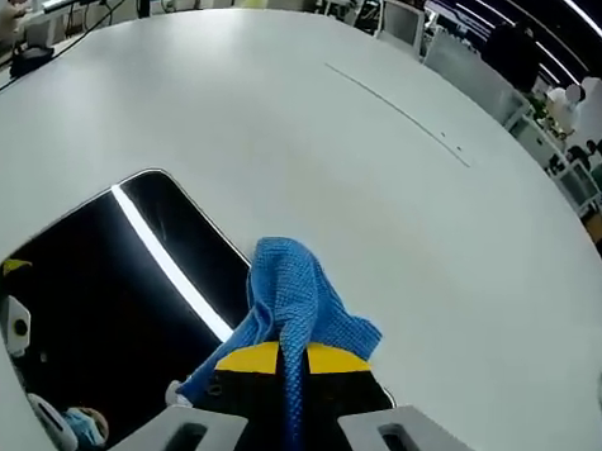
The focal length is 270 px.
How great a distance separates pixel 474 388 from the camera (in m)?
0.14

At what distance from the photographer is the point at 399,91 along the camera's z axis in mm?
432

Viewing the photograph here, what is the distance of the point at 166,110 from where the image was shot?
0.22 m

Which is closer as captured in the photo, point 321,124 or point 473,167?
point 321,124

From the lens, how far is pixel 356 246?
0.608 ft

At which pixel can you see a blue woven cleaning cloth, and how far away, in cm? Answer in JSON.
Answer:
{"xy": [293, 304], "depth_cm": 11.5}

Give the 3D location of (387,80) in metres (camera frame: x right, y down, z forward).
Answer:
(0.177, -0.286, 0.456)

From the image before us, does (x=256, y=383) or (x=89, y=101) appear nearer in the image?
(x=256, y=383)

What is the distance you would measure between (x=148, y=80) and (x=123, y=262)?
0.24m

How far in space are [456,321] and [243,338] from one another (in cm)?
16.0

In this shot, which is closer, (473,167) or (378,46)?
(473,167)

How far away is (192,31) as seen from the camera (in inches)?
15.23

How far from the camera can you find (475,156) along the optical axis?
383mm

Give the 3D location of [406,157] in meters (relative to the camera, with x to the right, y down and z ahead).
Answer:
(0.121, -0.077, 0.283)

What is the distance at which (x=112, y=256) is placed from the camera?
0.12 meters

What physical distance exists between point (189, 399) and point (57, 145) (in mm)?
235

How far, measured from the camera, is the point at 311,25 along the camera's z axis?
0.63 metres

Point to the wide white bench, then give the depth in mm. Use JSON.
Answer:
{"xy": [275, 120], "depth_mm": 249}

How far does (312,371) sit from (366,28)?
181.78 inches
